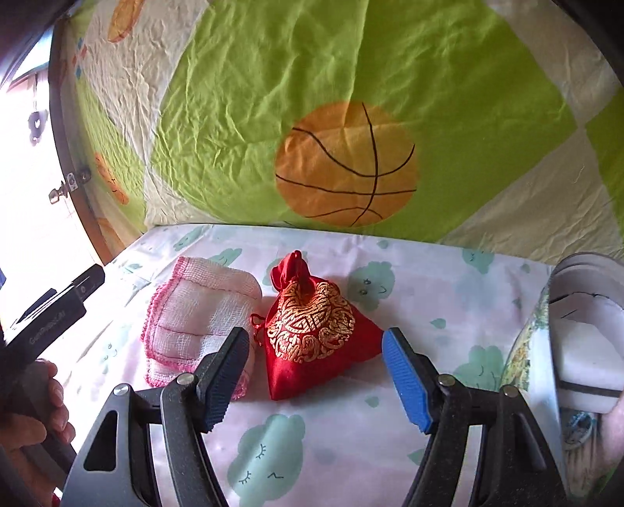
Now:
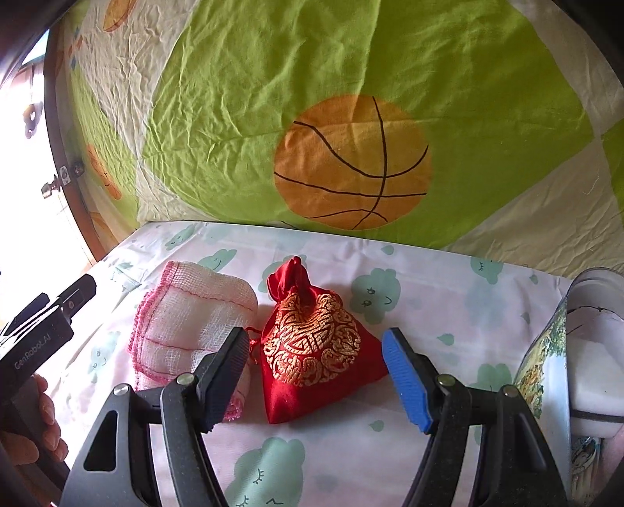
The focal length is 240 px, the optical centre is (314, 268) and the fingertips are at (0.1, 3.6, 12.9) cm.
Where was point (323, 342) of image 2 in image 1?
[320, 322]
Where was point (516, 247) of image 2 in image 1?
[508, 238]
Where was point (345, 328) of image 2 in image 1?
[341, 311]
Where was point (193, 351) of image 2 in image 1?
[202, 336]
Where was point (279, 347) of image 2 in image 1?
[281, 329]
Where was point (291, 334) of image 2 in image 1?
[292, 316]
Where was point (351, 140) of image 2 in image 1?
[344, 143]
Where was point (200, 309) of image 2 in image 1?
[209, 298]
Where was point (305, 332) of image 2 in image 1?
[304, 313]
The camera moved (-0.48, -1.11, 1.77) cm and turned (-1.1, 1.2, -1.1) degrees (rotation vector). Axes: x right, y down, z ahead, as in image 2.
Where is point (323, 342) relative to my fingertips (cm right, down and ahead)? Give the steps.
In image 1: (320, 322)
Lens distortion: small
With the camera's turn undone = (320, 322) rotated by (1.1, -1.2, 1.1) degrees = (314, 317)
Disparity in y = 317 - 342 = -25 px
Pixels from centre = 317 - 268 = 49 px
Depth = (focal length * move down - pixels from centre * move ahead) / disparity = (240 * (-1.11) - 49 * 1.77) / (-25) = (-266.4 - 86.73) / (-25) = -353.13 / (-25) = 14.1 cm
Right of the camera ~ 0.5 cm
Down from the camera ~ 4.5 cm
From the fingertips = (right, down, depth) - fingertips = (0.5, 4.5, 14.1) - (0.1, 3.6, 12.9) = (0.4, 0.9, 1.2) cm
Between the fingers? maybe
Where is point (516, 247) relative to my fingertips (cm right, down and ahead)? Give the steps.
In image 1: (508, 238)
Lens distortion: too large to triangulate
Estimated depth ~ 19.6 cm
Right of the camera ~ 22.6 cm
Down from the camera ~ -2.4 cm
From the fingertips = (right, down, depth) - fingertips = (22.6, -2.4, 19.6) - (0.1, 3.6, 12.9) = (22.5, -6.0, 6.7) cm
Between the fingers? no
